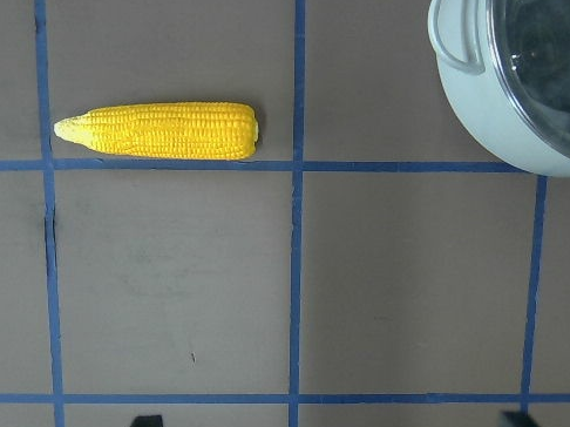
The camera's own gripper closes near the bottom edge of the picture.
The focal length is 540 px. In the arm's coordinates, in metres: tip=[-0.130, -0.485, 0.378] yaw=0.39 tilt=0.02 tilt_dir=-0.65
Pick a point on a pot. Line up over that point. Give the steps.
Pot: pixel (542, 32)
Going straight down, the gripper lands at: (291, 240)
Gap right in the image: about 0.217 m
Gap up in the image: about 0.186 m
Image right, in the arm's axes = (cos(yaw), sin(yaw)) = (cos(0.39), sin(0.39)) = (0.925, 0.380)
Image up, in the arm's axes = (-sin(yaw), cos(yaw)) = (-0.380, 0.925)
Move = gap right * image right + gap up * image up = 0.217 * (0.925, 0.380) + 0.186 * (-0.380, 0.925) = (0.130, 0.255) m
Target = tip + move = (-0.130, -0.485) + (0.130, 0.255) = (0.000, -0.230) m
Distance to move = sqrt(0.130^2 + 0.255^2) = 0.286 m
Lined up before the move (within 0.02 m)? 0.286 >= 0.02, so no
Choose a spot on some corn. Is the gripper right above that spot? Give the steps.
Corn: pixel (184, 129)
Going straight down, the gripper lands at: (291, 240)
Gap right in the image: about -0.094 m
Gap up in the image: about 0.107 m
Image right, in the arm's axes = (cos(yaw), sin(yaw)) = (cos(0.39), sin(0.39)) = (0.925, 0.380)
Image up, in the arm's axes = (-sin(yaw), cos(yaw)) = (-0.380, 0.925)
Move = gap right * image right + gap up * image up = -0.094 * (0.925, 0.380) + 0.107 * (-0.380, 0.925) = (-0.128, 0.063) m
Target = tip + move = (-0.130, -0.485) + (-0.128, 0.063) = (-0.258, -0.422) m
Distance to move = sqrt((-0.128)^2 + 0.063^2) = 0.143 m
Lined up (within 0.02 m)? 0.143 >= 0.02, so no
